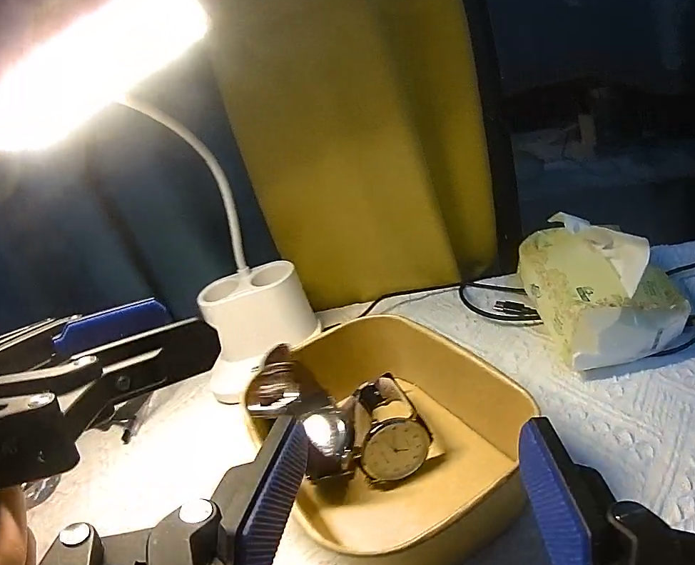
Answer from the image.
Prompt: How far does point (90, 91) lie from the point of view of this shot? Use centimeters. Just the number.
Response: 19.5

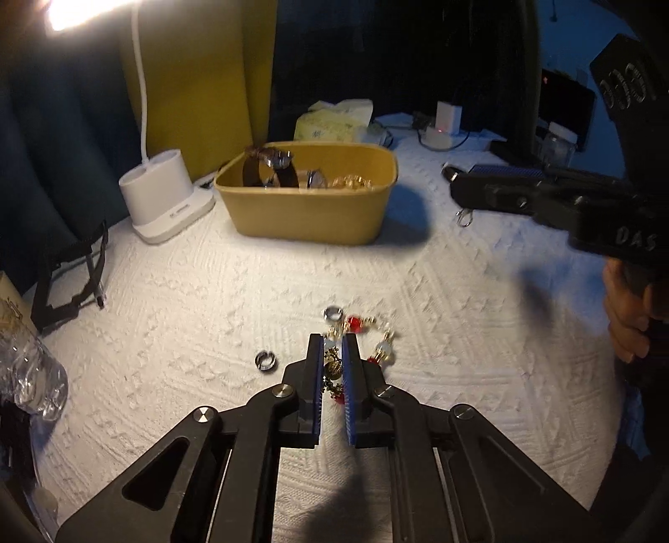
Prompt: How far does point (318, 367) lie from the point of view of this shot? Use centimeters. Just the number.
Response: 9.5

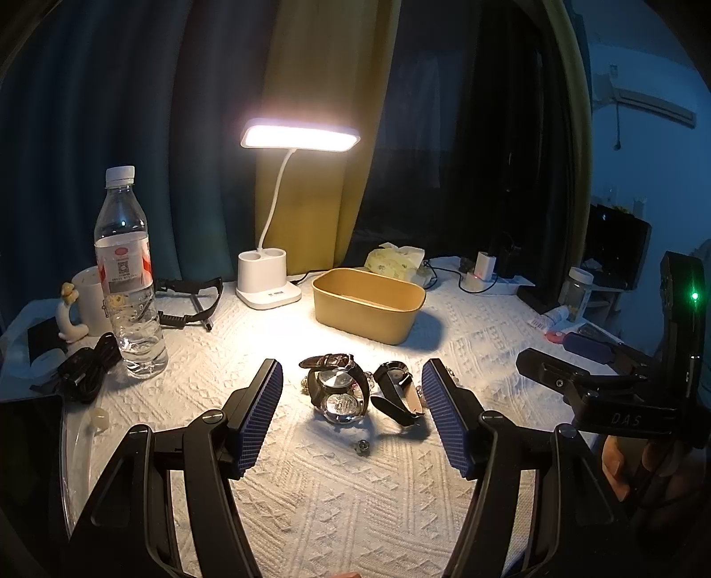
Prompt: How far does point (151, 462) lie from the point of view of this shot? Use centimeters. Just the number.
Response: 5.0

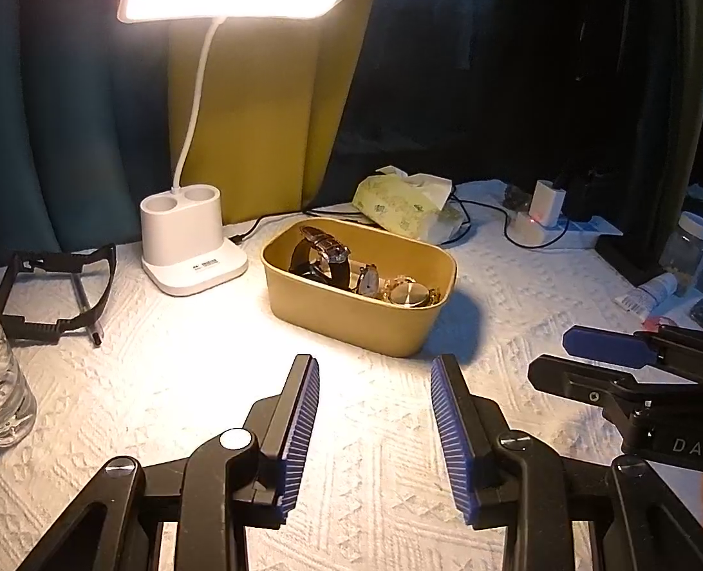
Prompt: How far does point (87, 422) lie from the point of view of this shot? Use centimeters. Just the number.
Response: 22.0

